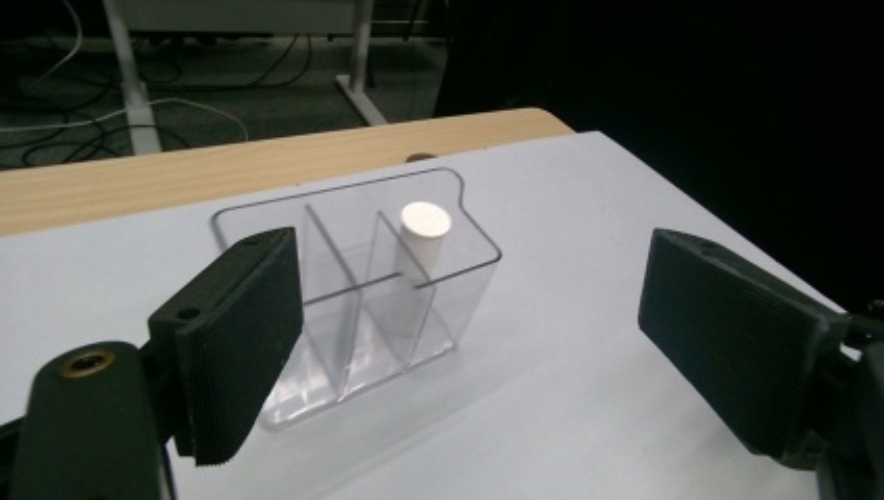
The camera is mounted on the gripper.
The real-world width of the white cylinder is close to 22 mm.
distance from the white cylinder at column 418, row 251 to the wooden strip at column 211, row 171 is roughly 249 mm
Of the white cylinder and the wooden strip, nearest the camera position is the white cylinder.
